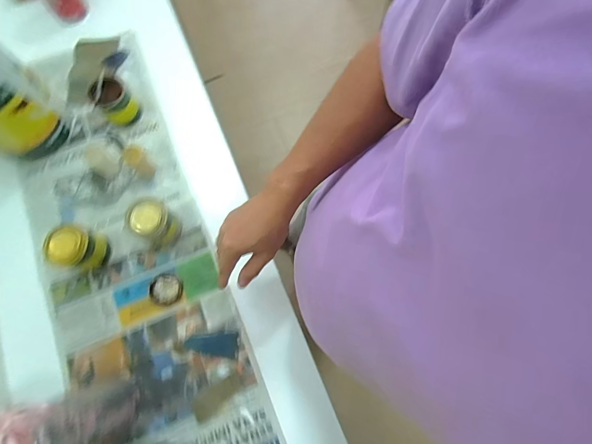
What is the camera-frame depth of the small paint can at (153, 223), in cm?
57.5
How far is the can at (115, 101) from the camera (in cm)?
64.3
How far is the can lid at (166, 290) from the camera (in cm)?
58.7
